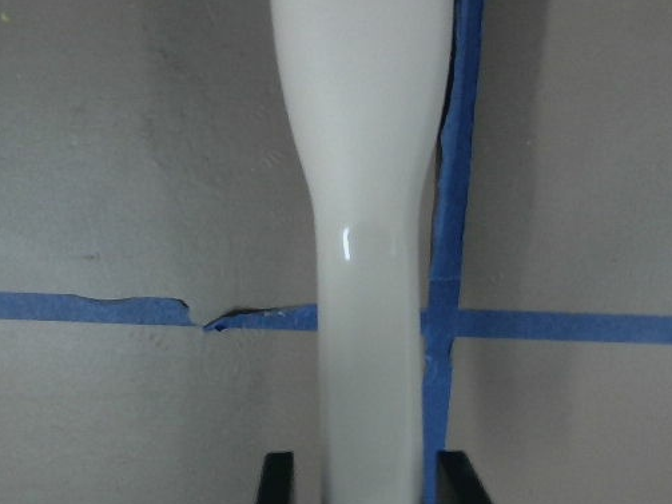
Compute the depth of the spot at pixel (83, 499) in camera coordinates.
23.0 centimetres
Please compare the spot at pixel (357, 384) and the spot at pixel (545, 258) and say which is nearer to the camera.
the spot at pixel (357, 384)
At what distance from the camera does the spot at pixel (628, 270) appear?
19.6 centimetres
Give me the depth of the spot at pixel (541, 388).
20.9 centimetres
10 centimetres: is the spot at pixel (181, 252) farther than that from the camera? Reply YES or NO.
YES
